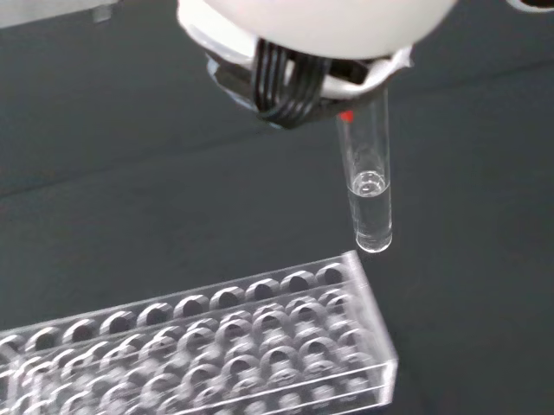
Of pixel (405, 163) and pixel (508, 295), the one with the larger depth is pixel (405, 163).
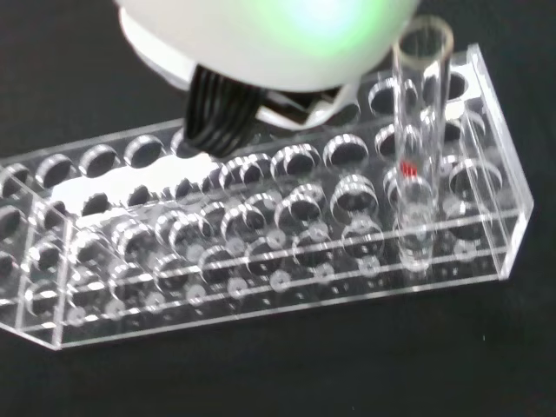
Of pixel (506, 16) and pixel (76, 51), the one with the larger depth is pixel (76, 51).
